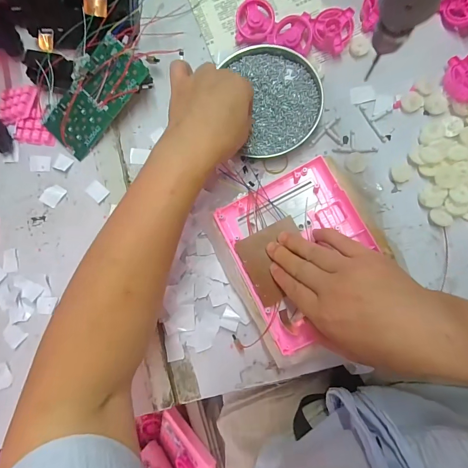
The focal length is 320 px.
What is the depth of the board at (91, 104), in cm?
38.9
